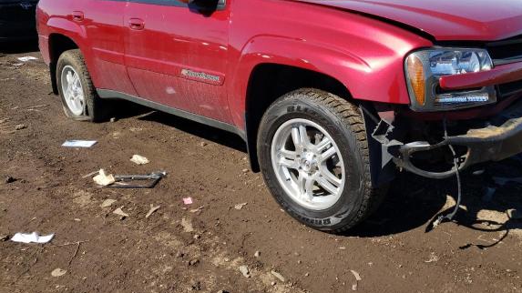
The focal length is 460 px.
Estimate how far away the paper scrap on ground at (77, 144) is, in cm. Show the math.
Endpoints: (62, 143), (96, 143)
True size ≈ 34.0 cm
Size in pixels = 96 − 62 = 34 px
Distance from the camera = focal length × true size / size in pixels = 460 × 34.0 / 34 = 460.0 cm
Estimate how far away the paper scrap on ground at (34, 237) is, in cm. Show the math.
Endpoints: (11, 237), (52, 238)
True size ≈ 26.7 cm
Size in pixels = √((52 − 11)² + (238 − 237)²) = 41 px
Distance from the camera = focal length × true size / size in pixels = 460 × 26.7 / 41 = 299.6 cm
